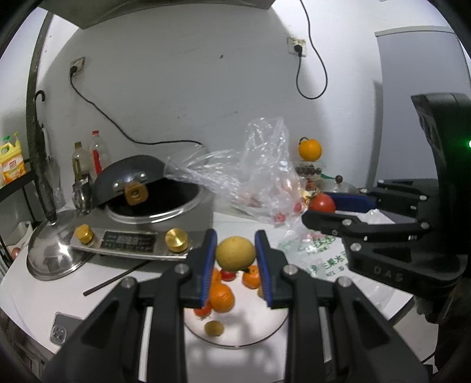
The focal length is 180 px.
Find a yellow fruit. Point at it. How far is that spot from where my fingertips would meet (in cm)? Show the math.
Where the fingertips would meet: pixel (234, 237), depth ≈ 13.1 cm
Yellow fruit: pixel (236, 252), depth ≈ 10.4 cm
Ahead = object depth − fingertip depth = 10.4 − 13.1 = -2.7 cm
Right of the fingertips ≈ 0.1 cm
Down from the fingertips ≈ 0.2 cm
Total distance = √(ahead² + right² + down²) = √((-2.7)² + 0.1² + 0.2²) = 2.7 cm
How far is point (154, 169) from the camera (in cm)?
47.0
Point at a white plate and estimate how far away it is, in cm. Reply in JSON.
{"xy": [250, 322], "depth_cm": 21.8}
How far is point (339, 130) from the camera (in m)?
0.762
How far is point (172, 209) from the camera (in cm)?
37.2
